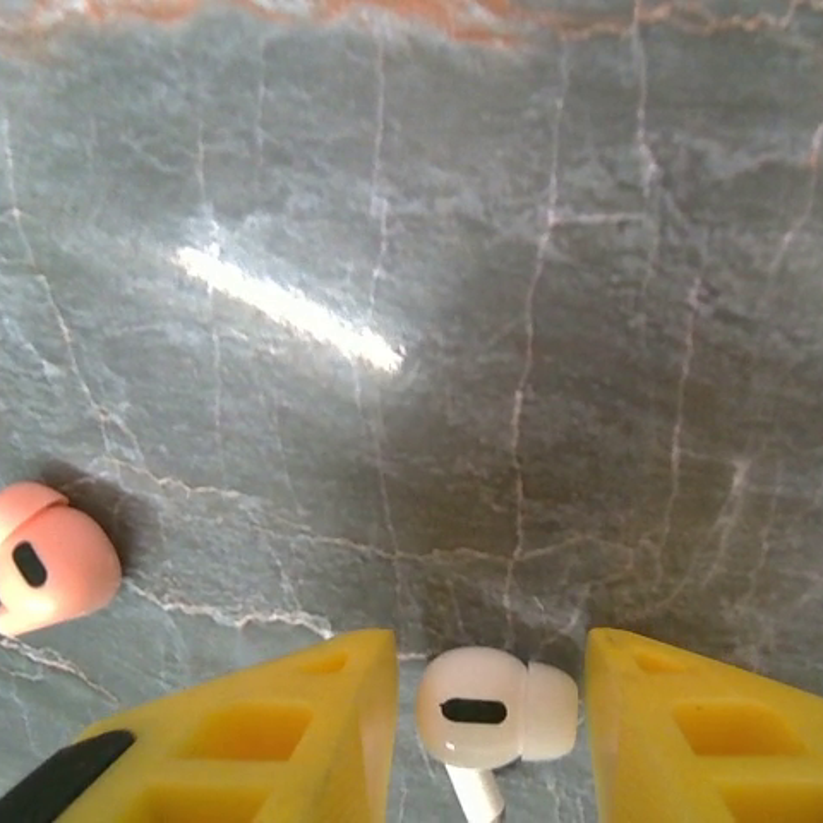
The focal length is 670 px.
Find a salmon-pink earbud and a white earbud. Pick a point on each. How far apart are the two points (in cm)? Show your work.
Salmon-pink earbud: pixel (47, 558), depth ≈ 9.2 cm
White earbud: pixel (496, 707), depth ≈ 8.6 cm
Offset across the image ≈ 6.5 cm
Depth offset = 9.2 − 8.6 = 0.6 cm
Total distance = √(offset across the image² + depth offset²) = √(6.5² + 0.6²) = 6.5 cm
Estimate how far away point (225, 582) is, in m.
0.10
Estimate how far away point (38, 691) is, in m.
0.12
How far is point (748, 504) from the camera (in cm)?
7.8
